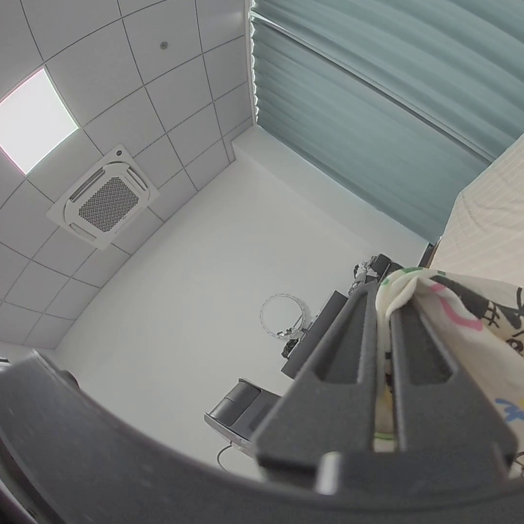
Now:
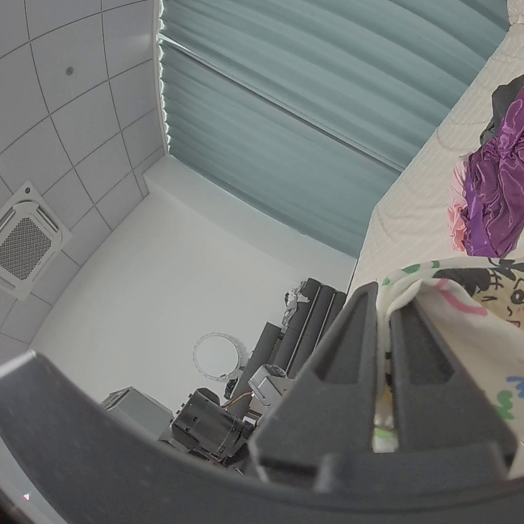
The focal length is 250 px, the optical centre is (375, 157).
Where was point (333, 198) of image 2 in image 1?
[415, 179]
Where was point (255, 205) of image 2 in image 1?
[336, 178]
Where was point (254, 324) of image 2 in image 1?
[323, 290]
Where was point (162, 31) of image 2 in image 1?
[253, 8]
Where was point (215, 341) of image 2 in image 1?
[282, 301]
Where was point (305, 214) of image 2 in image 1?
[384, 192]
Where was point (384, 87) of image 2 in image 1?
[481, 72]
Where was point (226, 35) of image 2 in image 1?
[320, 13]
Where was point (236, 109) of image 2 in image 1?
[326, 85]
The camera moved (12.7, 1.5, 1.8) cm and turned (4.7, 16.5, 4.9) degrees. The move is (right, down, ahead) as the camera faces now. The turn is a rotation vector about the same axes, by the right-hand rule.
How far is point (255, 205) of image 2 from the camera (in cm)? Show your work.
In image 1: (336, 178)
Lens distortion: too large to triangulate
Depth: about 286.0 cm
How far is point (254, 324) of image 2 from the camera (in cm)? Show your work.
In image 1: (323, 290)
Lens distortion: too large to triangulate
Depth: about 229.4 cm
